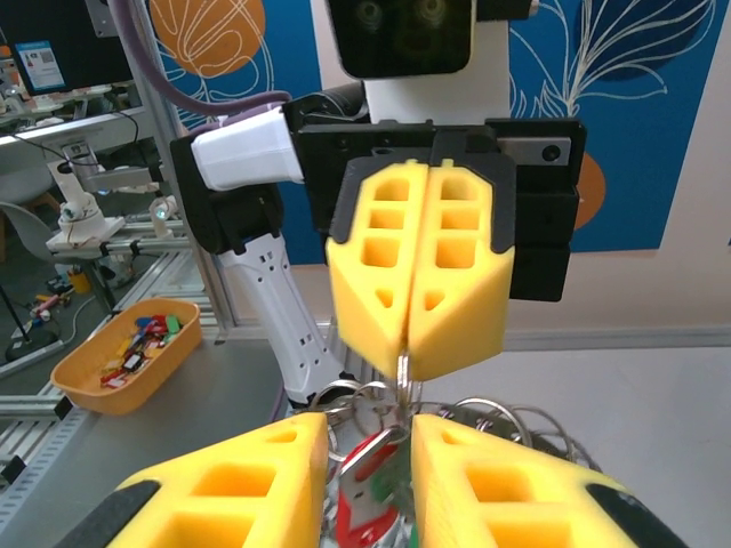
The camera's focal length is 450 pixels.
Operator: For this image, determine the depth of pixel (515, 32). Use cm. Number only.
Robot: 59.6
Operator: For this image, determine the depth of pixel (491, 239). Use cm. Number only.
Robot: 11.6
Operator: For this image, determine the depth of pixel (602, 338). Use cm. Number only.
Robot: 80.5
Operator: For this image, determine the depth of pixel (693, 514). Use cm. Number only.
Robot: 51.2
